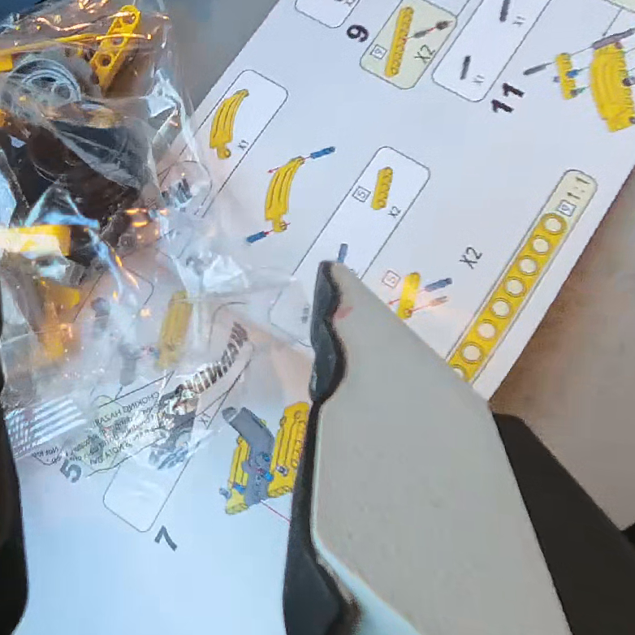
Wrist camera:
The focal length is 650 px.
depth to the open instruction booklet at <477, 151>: 9.0in
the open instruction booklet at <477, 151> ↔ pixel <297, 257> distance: 2.6in
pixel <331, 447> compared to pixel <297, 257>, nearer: Pixel <331, 447>
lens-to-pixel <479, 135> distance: 9.1in
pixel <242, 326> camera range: 8.2in
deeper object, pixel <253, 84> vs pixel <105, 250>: Pixel <253, 84>
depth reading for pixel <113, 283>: 7.7in
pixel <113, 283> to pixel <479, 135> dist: 5.0in
